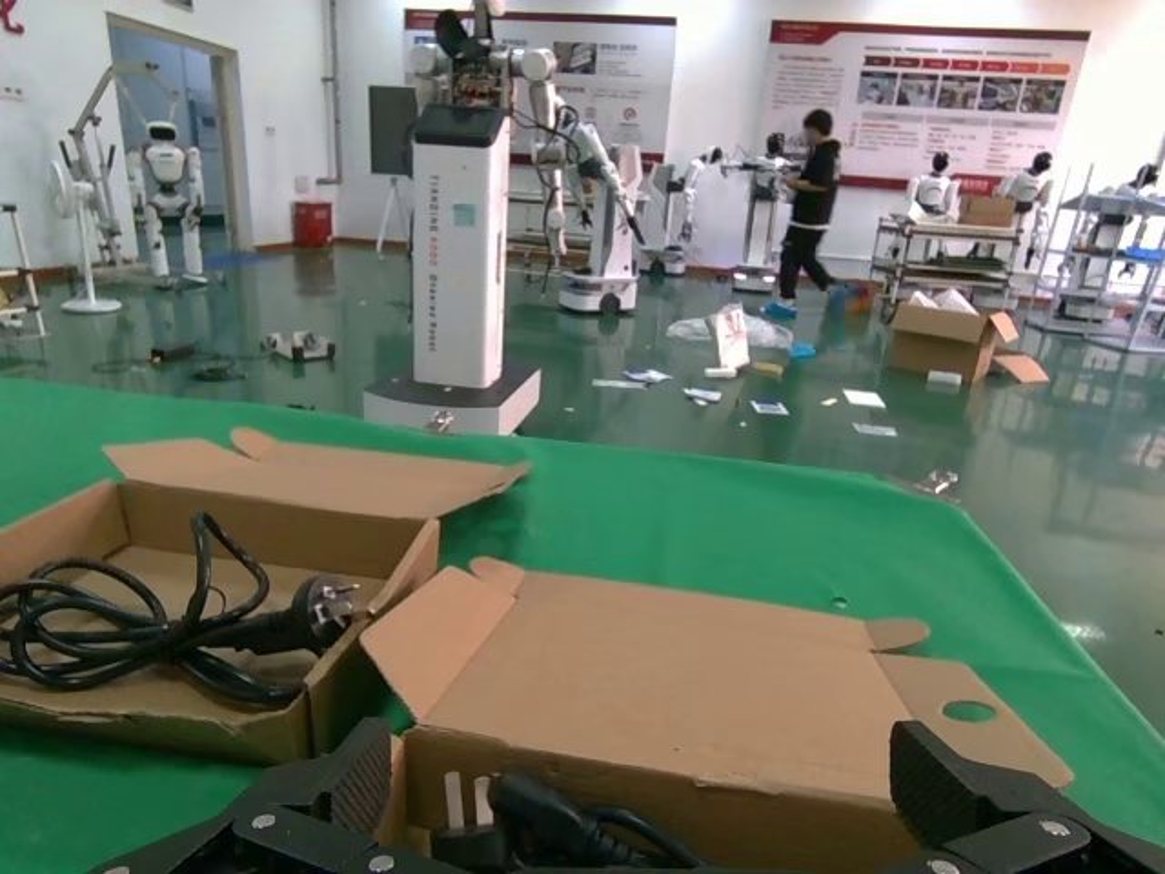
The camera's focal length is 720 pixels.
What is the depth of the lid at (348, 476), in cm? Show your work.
Actual size ≈ 30.9 cm
Endpoints: (108, 447), (493, 494)
Size in pixels = √((493 − 108)² + (494 − 447)²) = 388 px
Depth = focal length × actual size / size in pixels = 720 × 30.9 / 388 = 57.3 cm
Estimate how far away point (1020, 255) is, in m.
5.88
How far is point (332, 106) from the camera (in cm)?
699.4
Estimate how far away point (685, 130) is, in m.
6.47
